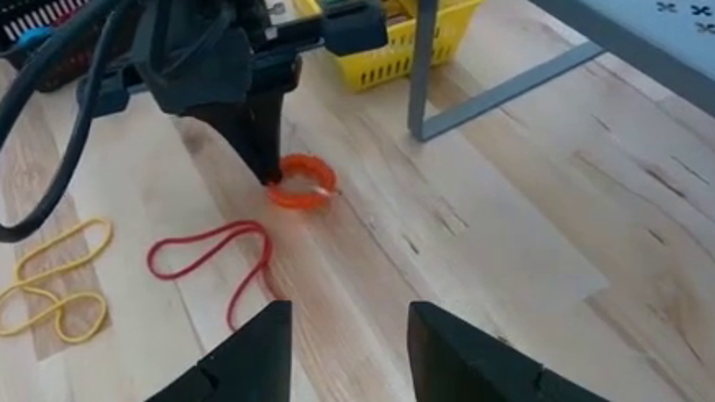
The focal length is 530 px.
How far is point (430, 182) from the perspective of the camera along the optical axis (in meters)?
0.361

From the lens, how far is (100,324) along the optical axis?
0.298 m

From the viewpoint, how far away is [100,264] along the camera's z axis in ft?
1.062

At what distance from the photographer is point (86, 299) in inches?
12.15

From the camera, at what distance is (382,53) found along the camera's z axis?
39.2 centimetres

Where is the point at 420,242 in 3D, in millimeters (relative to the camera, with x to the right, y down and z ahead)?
(38, 26, 332)

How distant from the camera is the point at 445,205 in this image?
1.144ft

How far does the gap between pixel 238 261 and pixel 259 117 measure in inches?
3.51

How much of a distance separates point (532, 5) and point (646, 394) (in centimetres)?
33.1

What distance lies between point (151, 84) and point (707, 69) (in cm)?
21.8

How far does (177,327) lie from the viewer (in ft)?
0.975

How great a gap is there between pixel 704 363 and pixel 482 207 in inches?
5.50

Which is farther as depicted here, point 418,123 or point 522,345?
point 418,123

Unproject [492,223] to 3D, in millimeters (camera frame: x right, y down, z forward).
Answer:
(83, 15, 339)

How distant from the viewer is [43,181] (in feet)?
1.207

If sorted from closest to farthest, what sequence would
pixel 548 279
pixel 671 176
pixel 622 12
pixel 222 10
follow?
1. pixel 622 12
2. pixel 222 10
3. pixel 548 279
4. pixel 671 176

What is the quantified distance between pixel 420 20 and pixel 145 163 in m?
0.215

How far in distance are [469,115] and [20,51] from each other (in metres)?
0.339

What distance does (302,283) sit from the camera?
315mm

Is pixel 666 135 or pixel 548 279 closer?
pixel 548 279

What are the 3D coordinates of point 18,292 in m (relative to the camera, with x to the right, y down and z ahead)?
(-0.213, 0.058, 0.311)

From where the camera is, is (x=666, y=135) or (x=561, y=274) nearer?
(x=561, y=274)

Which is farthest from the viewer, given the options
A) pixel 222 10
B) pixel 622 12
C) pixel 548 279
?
pixel 548 279
